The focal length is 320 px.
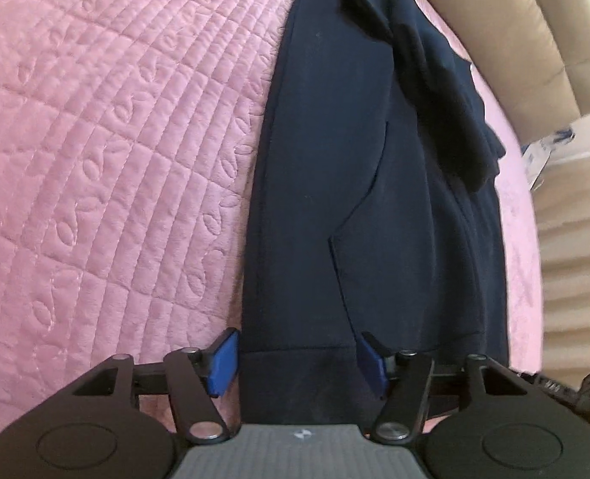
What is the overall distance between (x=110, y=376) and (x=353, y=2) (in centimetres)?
40.4

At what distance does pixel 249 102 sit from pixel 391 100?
0.186m

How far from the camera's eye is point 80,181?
117mm

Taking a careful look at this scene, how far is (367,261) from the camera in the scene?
8.20 inches

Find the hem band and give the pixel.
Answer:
(298, 377)

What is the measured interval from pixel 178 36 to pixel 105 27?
0.156 feet

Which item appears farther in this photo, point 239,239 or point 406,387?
point 239,239

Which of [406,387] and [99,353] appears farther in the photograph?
[99,353]

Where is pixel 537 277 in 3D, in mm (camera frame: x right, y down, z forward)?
(769, 107, 803)

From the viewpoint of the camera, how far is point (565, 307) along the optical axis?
105.8cm

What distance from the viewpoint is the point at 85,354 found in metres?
0.106

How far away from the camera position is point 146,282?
0.428ft

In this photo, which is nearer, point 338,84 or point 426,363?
point 426,363

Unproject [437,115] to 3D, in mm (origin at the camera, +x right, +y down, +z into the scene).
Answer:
(170, -152, 340)

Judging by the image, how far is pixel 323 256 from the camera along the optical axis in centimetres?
18.5

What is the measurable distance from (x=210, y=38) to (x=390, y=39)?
252 mm

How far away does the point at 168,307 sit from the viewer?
0.443ft

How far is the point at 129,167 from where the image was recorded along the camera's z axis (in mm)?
133

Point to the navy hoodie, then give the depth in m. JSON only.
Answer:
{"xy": [345, 192], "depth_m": 0.213}
